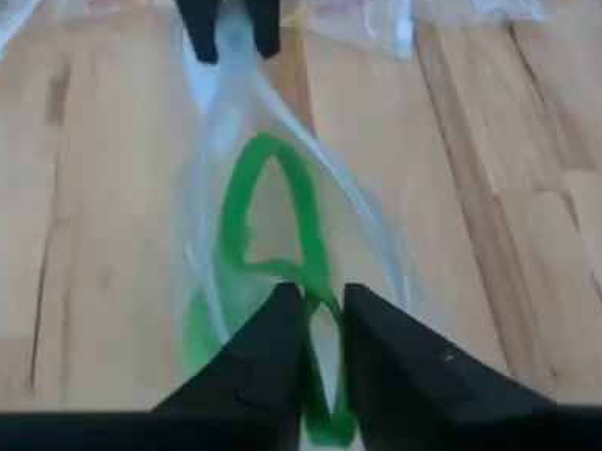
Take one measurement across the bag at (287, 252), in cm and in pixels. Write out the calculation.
Real size ≈ 10.5 cm
Opposite edges: (182, 254), (402, 250)
Size in pixels = √((402 − 182)² + (254 − 250)²) = 220 px
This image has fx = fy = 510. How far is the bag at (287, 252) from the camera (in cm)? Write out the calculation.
Depth = focal length × real size / size in pixels = 510 × 10.5 / 220 = 24.3 cm
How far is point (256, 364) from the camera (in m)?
0.069
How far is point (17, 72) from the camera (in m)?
0.285
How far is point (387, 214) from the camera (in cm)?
25.6
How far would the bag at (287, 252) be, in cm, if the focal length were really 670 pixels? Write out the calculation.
Depth = focal length × real size / size in pixels = 670 × 10.5 / 220 = 32.0 cm
